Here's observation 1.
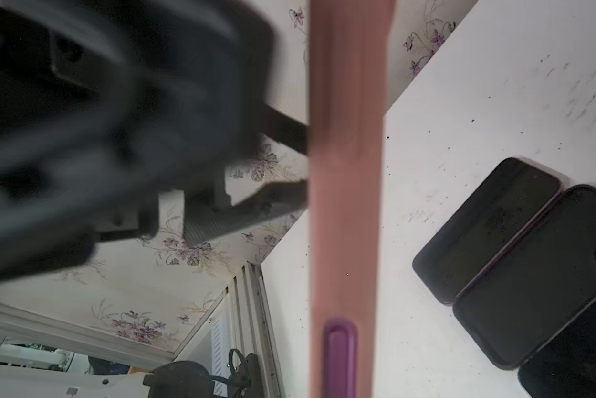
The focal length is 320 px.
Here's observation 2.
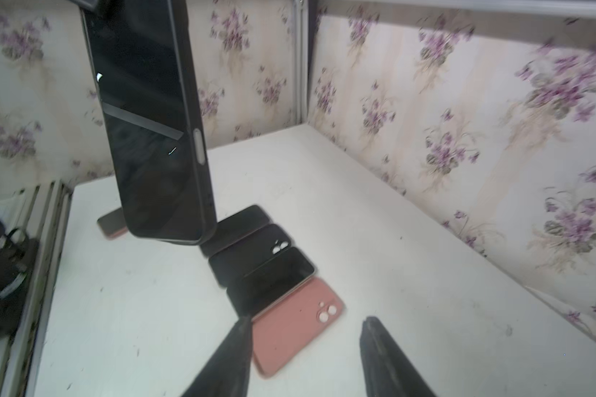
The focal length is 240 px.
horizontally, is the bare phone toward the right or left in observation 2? left
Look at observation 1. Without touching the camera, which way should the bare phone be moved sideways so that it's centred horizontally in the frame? left
